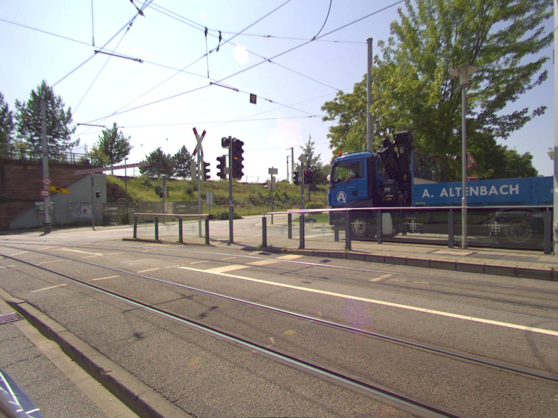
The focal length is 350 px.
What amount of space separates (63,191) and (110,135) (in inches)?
1044

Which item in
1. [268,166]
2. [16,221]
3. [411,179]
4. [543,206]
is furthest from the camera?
[16,221]

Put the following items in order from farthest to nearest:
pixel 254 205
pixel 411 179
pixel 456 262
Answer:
pixel 254 205 → pixel 411 179 → pixel 456 262

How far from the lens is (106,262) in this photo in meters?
9.35

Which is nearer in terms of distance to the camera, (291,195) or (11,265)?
(11,265)

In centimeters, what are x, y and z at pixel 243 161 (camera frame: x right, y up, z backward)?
(-127, 166, -1243)

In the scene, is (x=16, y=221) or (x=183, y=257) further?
(x=16, y=221)

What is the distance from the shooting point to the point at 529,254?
7420 mm

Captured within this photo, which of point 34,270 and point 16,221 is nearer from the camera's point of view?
point 34,270

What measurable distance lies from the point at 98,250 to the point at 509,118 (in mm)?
15673

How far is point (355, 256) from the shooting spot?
8305mm

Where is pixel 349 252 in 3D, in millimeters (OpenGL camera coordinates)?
(1701, -1031, -8420)

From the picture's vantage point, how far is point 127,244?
14455 millimetres

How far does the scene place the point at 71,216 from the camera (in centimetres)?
3167

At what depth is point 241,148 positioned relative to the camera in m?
12.6

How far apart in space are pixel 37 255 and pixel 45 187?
18519 mm

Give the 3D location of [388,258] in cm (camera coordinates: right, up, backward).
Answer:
(243, -107, -772)

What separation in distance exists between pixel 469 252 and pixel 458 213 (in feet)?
4.22

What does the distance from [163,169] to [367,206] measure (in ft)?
209

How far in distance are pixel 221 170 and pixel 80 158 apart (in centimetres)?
2713

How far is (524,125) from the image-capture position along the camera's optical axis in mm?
12042

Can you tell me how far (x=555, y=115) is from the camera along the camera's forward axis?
735 centimetres

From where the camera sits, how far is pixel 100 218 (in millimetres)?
34561
